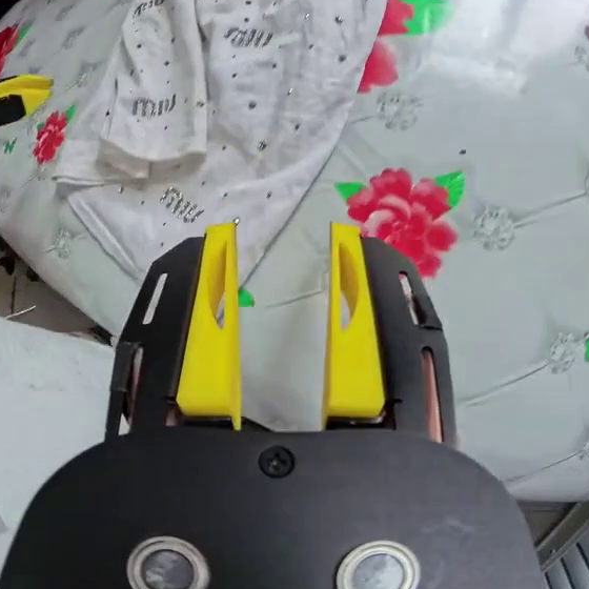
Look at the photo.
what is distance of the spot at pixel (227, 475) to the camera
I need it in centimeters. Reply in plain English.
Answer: Looking through the camera, the spot at pixel (227, 475) is about 4.9 centimeters away.
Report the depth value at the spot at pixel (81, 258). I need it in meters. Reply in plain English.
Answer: The spot at pixel (81, 258) sits 0.209 meters from the camera.
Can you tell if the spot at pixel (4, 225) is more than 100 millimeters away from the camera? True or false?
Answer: true
